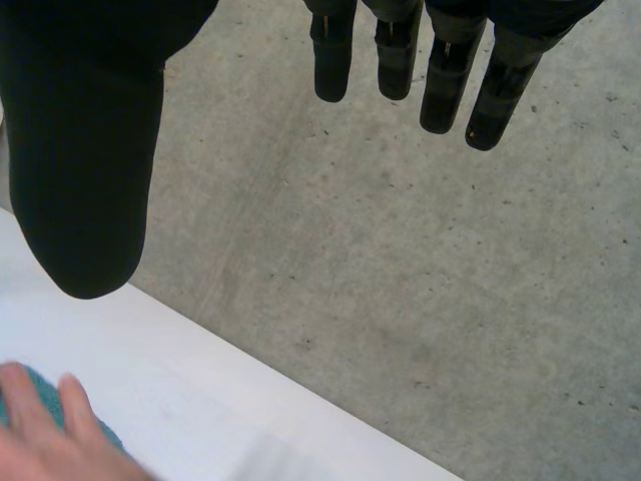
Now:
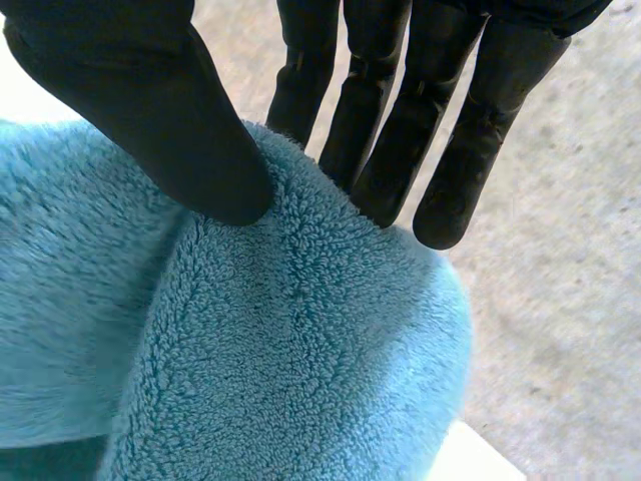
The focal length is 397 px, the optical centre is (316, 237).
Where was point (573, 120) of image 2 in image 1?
[402, 164]
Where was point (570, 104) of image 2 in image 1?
[398, 152]
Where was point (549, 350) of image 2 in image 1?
[421, 348]
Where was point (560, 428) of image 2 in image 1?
[441, 409]
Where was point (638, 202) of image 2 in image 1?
[458, 221]
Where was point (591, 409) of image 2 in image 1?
[459, 388]
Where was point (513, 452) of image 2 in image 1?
[411, 438]
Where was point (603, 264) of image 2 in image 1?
[445, 272]
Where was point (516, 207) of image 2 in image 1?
[374, 239]
